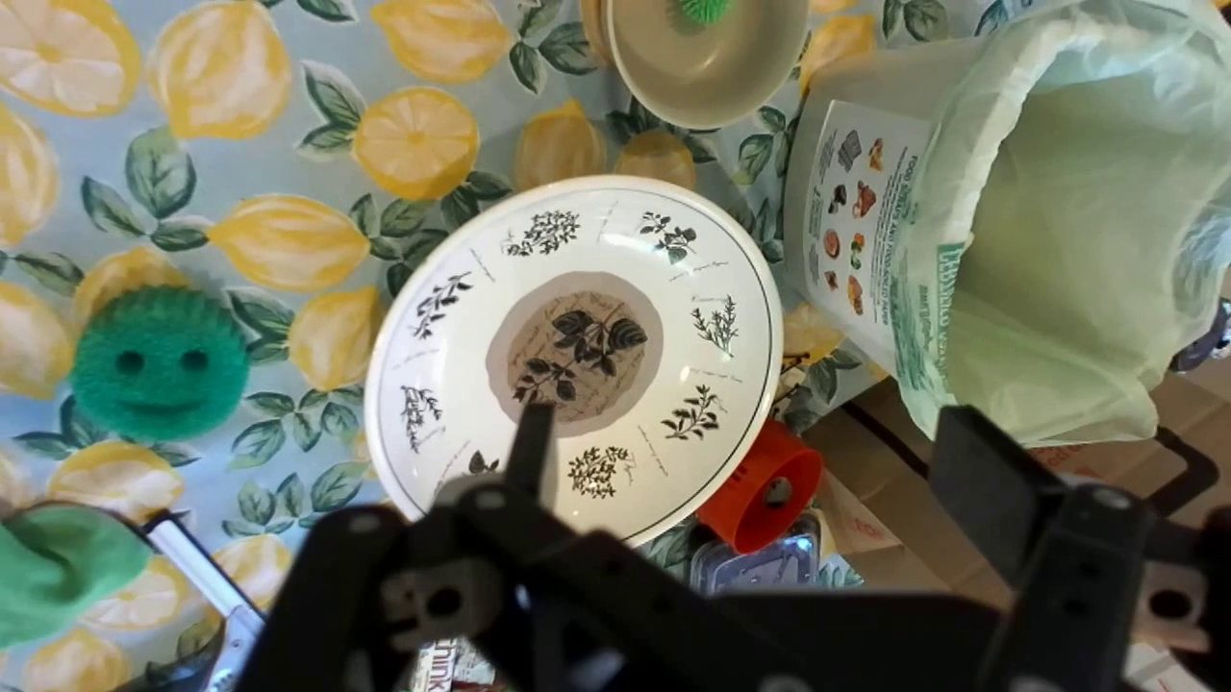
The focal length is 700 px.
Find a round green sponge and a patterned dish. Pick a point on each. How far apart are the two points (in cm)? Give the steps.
Round green sponge: pixel (160, 366), depth: about 44.4 cm
Patterned dish: pixel (588, 304), depth: about 57.0 cm
Offset in the image plane: about 26.8 cm
Depth offset = 57.0 - 44.4 = 12.6 cm
Distance = sqrt(offset in the image plane^2 + depth offset^2) = sqrt(26.8^2 + 12.6^2) = 29.6 cm
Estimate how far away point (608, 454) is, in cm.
63.2
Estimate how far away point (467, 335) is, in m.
0.539
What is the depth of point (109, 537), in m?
0.500
